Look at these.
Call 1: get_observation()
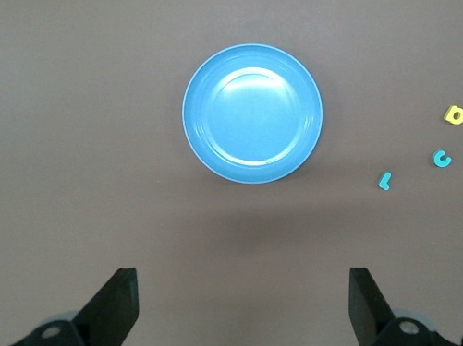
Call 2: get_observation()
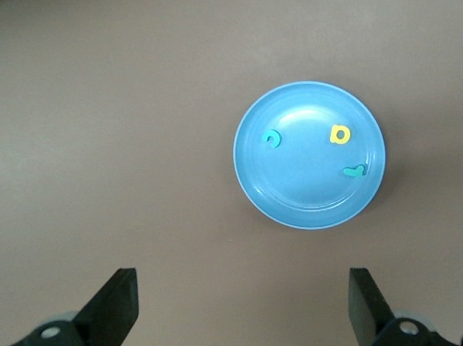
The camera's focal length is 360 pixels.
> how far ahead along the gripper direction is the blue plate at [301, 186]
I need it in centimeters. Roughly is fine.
32cm
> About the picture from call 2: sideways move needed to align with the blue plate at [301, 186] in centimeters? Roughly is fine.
Right by 6cm
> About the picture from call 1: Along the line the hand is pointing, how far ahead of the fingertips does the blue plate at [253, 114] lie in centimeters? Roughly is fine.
37cm
